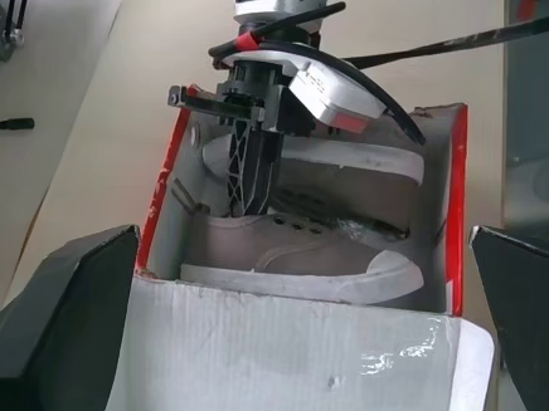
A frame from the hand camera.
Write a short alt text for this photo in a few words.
Robot gripper reaching into an open shoebox
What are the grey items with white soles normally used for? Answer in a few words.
Wearing on the feet
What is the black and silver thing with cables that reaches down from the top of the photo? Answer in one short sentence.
It is a robot arm with a gripper.
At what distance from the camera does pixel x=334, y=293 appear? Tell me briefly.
The camera is 0.288 meters from pixel x=334, y=293.
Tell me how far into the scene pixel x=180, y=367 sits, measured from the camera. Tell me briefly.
Roughly 0.257 meters.
